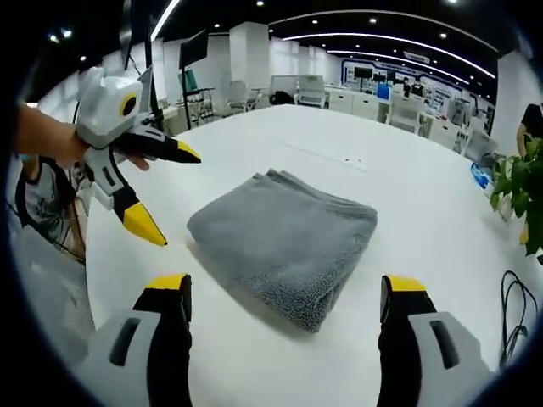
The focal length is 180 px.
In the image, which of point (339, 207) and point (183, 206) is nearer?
point (339, 207)

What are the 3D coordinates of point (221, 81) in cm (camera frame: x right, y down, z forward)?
(-154.4, -304.2, 374.5)

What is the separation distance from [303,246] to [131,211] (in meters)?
0.176

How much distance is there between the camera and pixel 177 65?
298.7 centimetres

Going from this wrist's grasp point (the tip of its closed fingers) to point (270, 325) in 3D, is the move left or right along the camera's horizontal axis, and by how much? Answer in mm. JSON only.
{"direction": "left", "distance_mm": 22}

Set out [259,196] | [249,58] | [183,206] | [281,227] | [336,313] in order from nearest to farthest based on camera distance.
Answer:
[336,313] → [281,227] → [259,196] → [183,206] → [249,58]

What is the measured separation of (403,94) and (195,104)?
309.2cm

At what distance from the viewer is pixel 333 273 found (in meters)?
0.146

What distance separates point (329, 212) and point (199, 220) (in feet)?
0.534

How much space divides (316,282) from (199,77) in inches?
195.25

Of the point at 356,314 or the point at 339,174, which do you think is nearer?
the point at 356,314

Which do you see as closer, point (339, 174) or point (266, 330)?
point (266, 330)

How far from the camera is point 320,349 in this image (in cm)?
12.2

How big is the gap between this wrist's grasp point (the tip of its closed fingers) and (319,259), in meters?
0.041

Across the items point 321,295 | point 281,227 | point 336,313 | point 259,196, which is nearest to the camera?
point 321,295

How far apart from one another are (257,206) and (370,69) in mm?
5926

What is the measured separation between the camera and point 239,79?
11.648ft

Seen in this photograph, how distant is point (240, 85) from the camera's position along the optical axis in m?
2.961

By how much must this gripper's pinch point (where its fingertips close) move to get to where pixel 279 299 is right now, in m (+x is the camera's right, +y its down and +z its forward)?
(-0.012, 0.032, 0.010)

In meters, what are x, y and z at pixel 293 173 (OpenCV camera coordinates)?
(0.026, -0.052, 0.364)

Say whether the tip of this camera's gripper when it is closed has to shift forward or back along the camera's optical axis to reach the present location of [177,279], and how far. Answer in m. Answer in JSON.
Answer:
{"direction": "back", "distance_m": 0.036}

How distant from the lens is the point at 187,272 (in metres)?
0.191

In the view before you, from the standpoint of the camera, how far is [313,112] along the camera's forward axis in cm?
89.1

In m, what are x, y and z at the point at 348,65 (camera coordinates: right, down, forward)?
(2.534, -4.991, 4.978)

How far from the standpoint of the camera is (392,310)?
61 millimetres

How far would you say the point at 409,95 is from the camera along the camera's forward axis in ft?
6.372

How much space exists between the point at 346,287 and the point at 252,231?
0.412 feet
